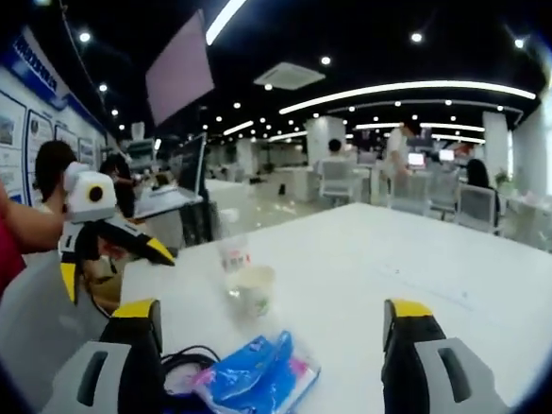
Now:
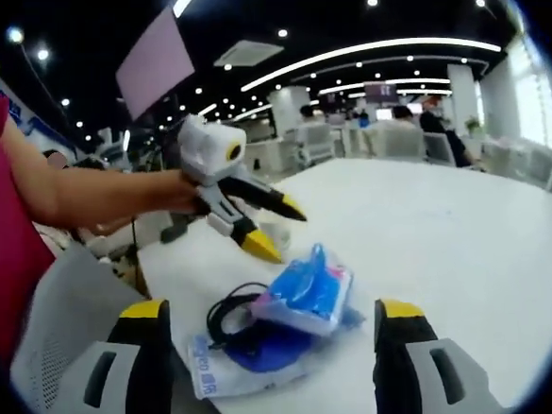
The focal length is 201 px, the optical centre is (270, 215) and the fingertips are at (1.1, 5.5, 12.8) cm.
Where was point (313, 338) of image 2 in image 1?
out of view
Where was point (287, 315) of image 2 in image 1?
[214, 407]
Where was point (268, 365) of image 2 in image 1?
out of view
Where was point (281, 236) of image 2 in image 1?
[257, 302]
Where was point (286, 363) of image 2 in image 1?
out of view
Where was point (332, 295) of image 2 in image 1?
[279, 397]
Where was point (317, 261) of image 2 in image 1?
[282, 349]
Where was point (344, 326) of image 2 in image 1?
out of view
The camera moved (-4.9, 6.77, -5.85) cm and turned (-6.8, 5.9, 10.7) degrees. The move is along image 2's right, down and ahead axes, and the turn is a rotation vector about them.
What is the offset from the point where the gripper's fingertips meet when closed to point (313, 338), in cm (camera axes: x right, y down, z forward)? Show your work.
Same point in image 1: out of view, so can't triangulate
Depth by eye ≈ 20.3 cm
Right of the camera ≈ 5.2 cm
Down from the camera ≈ 14.7 cm
Offset = (right, down, depth) − fingertips = (5.2, 14.7, 20.3) − (1.1, 5.5, 12.8) = (4.1, 9.2, 7.5) cm
Is that point where the fingertips would close? no
